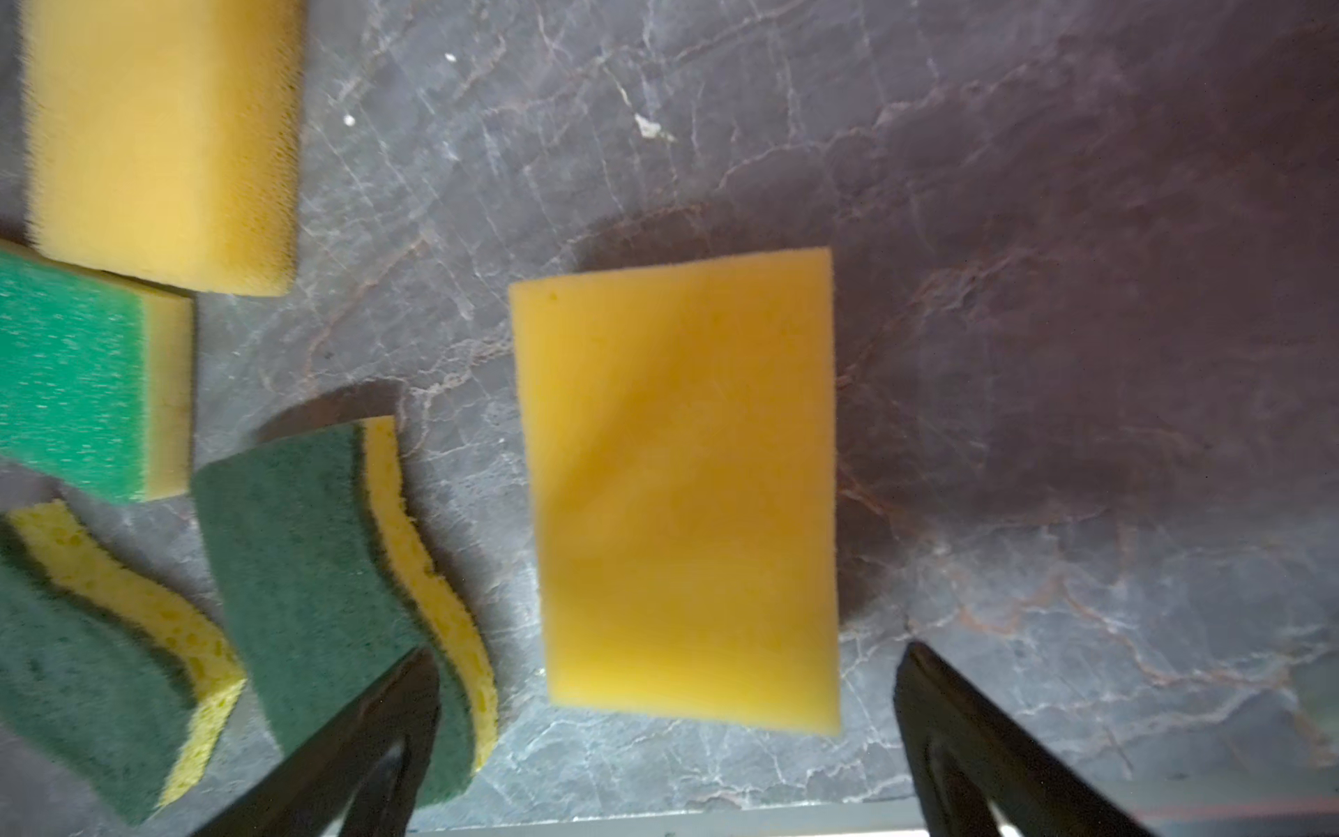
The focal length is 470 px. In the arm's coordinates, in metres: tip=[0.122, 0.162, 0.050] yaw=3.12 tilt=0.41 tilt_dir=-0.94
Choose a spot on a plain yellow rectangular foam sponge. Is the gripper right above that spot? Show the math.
Plain yellow rectangular foam sponge: pixel (671, 364)
Spot straight below the gripper: (677, 641)
Error right in the image: about -0.002 m
Error up in the image: about 0.058 m
Image right, in the arm's axes = (cos(yaw), sin(yaw)) = (cos(3.12), sin(3.12)) = (-1.000, 0.022)
Image up, in the arm's axes = (-sin(yaw), cos(yaw)) = (-0.022, -1.000)
Move = error right * image right + error up * image up = -0.002 * (-1.000, 0.022) + 0.058 * (-0.022, -1.000) = (0.001, -0.058) m
New position = tip + move = (0.122, 0.162) + (0.001, -0.058) = (0.123, 0.104) m
Distance to move = sqrt(0.001^2 + (-0.058)^2) = 0.058 m
Lined up (within 0.02 m)? 0.058 >= 0.02, so no
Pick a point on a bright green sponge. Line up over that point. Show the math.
Bright green sponge: pixel (127, 405)
Spot straight below the gripper: (677, 641)
Error right in the image: about -0.189 m
Error up in the image: about 0.041 m
Image right, in the arm's axes = (cos(yaw), sin(yaw)) = (cos(3.12), sin(3.12)) = (-1.000, 0.022)
Image up, in the arm's axes = (-sin(yaw), cos(yaw)) = (-0.022, -1.000)
Move = error right * image right + error up * image up = -0.189 * (-1.000, 0.022) + 0.041 * (-0.022, -1.000) = (0.188, -0.045) m
New position = tip + move = (0.122, 0.162) + (0.188, -0.045) = (0.310, 0.117) m
Distance to move = sqrt(0.188^2 + (-0.045)^2) = 0.193 m
Lined up to begin with (within 0.02 m)? 0.193 >= 0.02, so no
